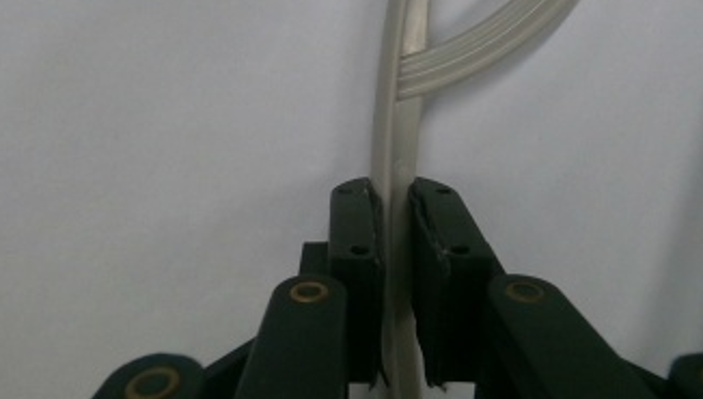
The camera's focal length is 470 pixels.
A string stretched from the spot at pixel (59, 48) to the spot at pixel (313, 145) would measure 2.6 in.
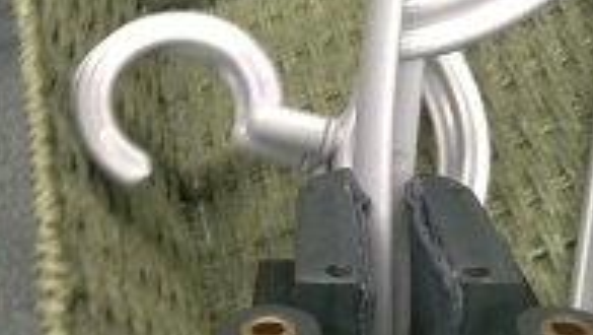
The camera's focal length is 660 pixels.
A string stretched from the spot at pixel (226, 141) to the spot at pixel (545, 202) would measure 5.5 in.
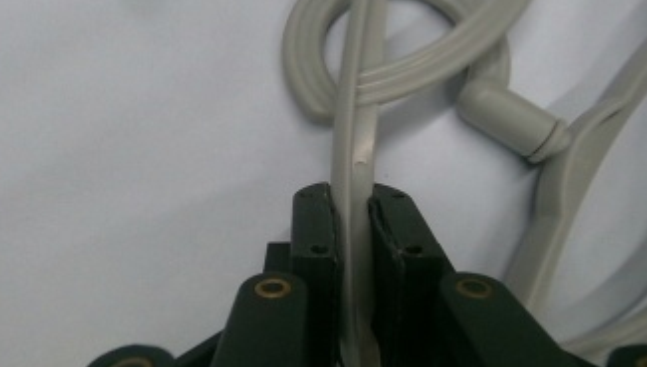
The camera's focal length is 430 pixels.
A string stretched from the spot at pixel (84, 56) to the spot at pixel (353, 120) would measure 3.2 in.
